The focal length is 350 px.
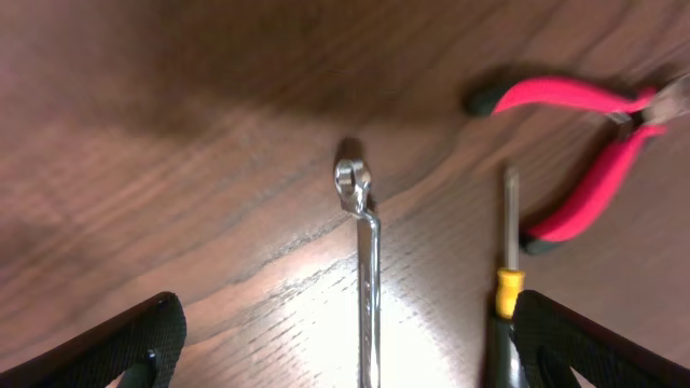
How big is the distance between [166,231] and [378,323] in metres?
0.115

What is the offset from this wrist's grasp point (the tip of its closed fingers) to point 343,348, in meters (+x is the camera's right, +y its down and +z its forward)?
(0.001, 0.047, 0.088)

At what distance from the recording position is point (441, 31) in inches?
6.05

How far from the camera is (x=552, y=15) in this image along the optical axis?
155 mm

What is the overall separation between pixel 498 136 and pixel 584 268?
0.286ft

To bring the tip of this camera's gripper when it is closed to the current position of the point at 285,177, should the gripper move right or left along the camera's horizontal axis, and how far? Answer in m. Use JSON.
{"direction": "left", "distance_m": 0.026}

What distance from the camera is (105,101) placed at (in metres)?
0.151

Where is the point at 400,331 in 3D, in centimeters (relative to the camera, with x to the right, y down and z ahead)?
(3.1, 7.3, 18.3)

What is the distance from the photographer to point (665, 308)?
0.622 ft

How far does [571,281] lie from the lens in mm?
183

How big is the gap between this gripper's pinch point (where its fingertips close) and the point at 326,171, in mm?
82

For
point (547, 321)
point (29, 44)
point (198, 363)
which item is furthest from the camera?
point (198, 363)

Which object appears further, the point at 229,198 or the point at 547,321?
the point at 229,198

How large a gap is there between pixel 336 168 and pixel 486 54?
85 mm

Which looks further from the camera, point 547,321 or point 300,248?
point 300,248

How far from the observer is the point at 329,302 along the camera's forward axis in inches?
6.96

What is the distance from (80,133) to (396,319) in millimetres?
173

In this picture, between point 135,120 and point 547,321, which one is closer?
point 547,321

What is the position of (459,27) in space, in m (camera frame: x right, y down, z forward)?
(0.052, -0.073, 0.154)

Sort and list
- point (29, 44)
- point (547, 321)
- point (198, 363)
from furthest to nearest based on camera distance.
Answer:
1. point (198, 363)
2. point (29, 44)
3. point (547, 321)

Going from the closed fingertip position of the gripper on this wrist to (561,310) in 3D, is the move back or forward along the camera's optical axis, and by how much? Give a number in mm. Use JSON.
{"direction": "back", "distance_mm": 17}

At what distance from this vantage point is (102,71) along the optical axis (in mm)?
149

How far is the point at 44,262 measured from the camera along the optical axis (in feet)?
0.537

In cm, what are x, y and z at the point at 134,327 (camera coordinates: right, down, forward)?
(-4.4, 2.9, 7.4)

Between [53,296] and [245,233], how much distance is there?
0.098 m

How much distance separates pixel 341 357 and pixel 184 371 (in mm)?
81

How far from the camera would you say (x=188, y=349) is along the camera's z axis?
17.7cm
